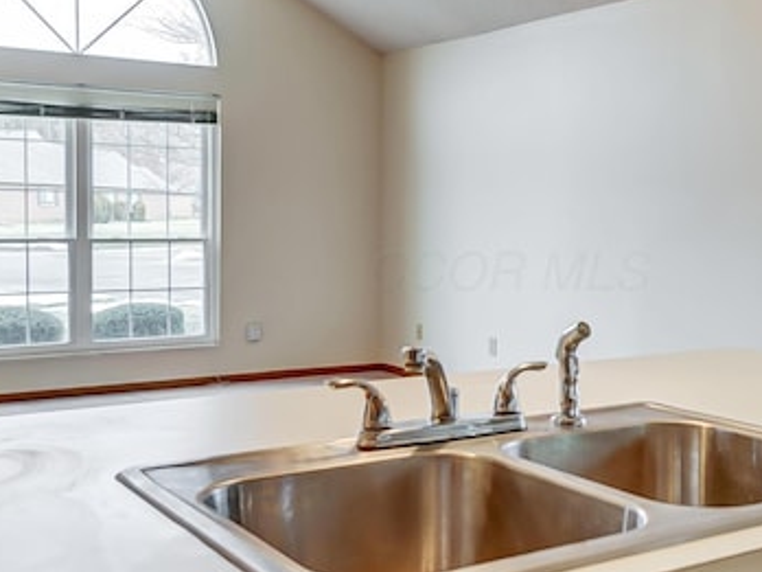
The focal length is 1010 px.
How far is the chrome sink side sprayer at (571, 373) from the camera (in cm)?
162.9
